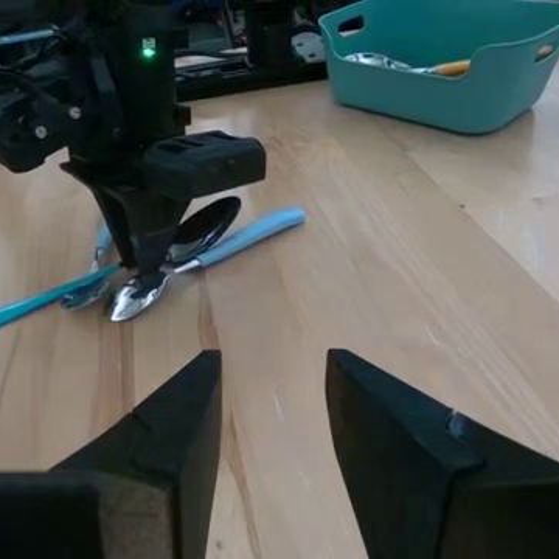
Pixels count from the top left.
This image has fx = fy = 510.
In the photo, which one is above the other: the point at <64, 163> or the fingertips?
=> the point at <64, 163>
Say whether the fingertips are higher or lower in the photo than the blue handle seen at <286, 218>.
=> lower
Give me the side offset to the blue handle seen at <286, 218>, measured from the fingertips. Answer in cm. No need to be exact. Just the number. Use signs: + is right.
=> 3
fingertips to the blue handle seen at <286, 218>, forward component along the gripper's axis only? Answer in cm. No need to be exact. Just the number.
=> 25
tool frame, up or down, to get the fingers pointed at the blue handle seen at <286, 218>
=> down
